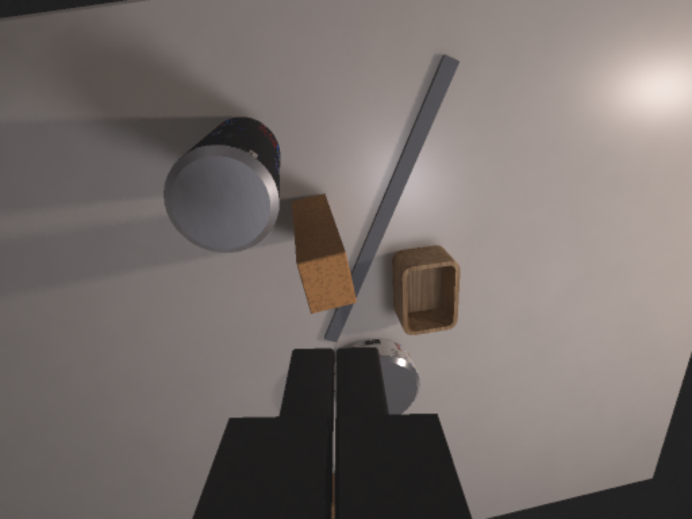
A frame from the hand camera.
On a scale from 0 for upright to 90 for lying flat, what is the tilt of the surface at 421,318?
About 1 deg.
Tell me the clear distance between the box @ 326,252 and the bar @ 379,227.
About 3 cm.
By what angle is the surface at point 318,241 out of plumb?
About 0 deg.
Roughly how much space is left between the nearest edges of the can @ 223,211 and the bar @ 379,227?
About 9 cm.
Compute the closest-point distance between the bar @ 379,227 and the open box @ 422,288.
About 2 cm.
